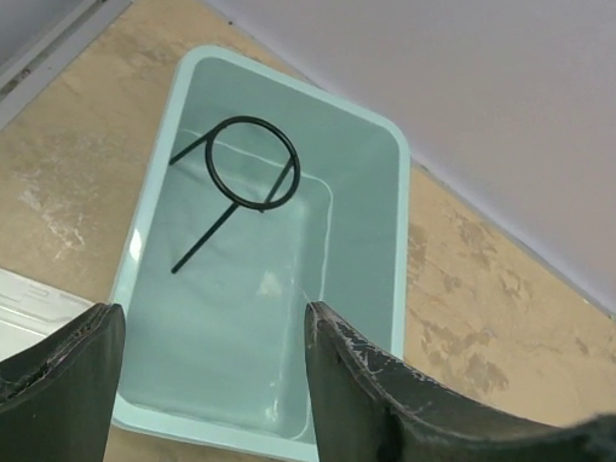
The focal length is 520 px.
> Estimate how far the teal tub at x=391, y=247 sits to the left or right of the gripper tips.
Right by 13.1 centimeters.
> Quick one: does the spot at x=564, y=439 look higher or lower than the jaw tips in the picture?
Lower.
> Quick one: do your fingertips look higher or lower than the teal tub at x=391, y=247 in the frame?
Lower.
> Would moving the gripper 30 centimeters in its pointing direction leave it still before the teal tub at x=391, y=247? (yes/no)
No.
